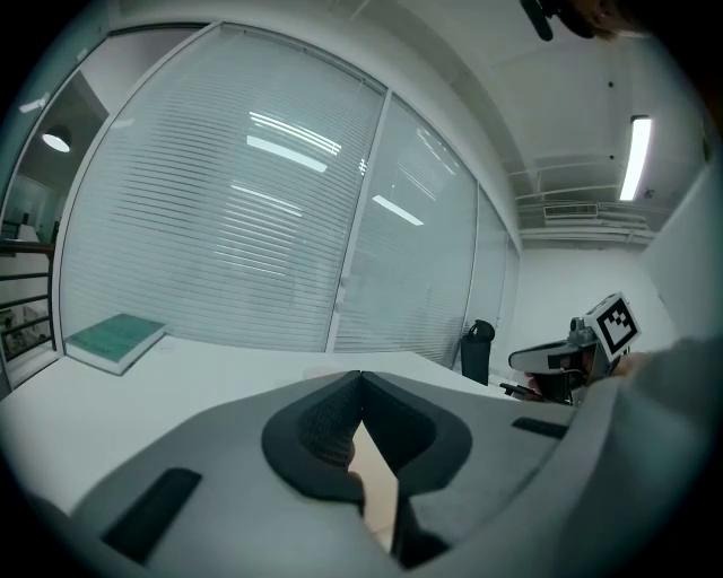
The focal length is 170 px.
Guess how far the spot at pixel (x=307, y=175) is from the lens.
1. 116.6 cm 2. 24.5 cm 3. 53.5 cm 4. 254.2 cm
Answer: 3
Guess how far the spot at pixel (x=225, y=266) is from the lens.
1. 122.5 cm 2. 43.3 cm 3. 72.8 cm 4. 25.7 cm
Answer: 2
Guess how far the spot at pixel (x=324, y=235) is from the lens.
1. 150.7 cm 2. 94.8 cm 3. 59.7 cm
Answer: 3
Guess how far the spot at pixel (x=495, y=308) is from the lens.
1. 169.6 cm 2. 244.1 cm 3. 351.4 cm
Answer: 1
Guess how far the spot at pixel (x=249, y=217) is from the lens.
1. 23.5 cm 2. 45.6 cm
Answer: 2
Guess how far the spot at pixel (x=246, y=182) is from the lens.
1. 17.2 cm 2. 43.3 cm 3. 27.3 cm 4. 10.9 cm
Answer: 2
